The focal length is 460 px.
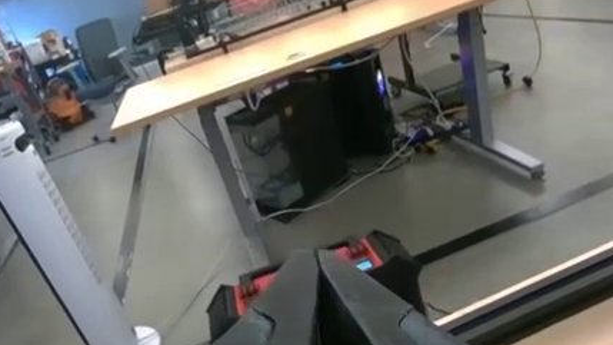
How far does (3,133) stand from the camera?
1.218 metres

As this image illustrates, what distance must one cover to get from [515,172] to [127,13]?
3.570m

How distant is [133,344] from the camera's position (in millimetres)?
1606

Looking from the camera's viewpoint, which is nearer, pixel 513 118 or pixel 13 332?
pixel 13 332

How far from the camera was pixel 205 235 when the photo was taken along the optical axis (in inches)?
93.15

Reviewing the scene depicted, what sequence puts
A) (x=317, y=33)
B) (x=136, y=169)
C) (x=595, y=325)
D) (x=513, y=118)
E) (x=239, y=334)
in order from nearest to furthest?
(x=239, y=334) → (x=595, y=325) → (x=317, y=33) → (x=513, y=118) → (x=136, y=169)

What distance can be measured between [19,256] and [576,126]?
10.573 feet

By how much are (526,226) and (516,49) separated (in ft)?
6.655

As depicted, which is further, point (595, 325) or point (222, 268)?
point (222, 268)

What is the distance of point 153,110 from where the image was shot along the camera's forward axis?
5.043 ft

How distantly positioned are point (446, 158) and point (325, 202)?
0.660m

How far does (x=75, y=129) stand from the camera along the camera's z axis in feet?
15.797

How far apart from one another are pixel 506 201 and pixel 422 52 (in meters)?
1.837

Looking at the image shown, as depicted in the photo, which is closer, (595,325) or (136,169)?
(595,325)

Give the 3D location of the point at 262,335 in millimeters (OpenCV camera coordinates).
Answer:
(-6, 23, 64)

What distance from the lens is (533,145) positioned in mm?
2291

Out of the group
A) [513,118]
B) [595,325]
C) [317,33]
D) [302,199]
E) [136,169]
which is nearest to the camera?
[595,325]

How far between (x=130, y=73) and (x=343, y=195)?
2.875m

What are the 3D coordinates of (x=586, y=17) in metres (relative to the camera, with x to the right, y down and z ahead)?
(2.148, -1.187, 3.740)

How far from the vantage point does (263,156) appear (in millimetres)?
2183

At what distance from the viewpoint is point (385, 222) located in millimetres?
2064

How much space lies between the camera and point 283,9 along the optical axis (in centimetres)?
240.7

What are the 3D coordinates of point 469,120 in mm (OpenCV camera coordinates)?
(787, -249, 2324)
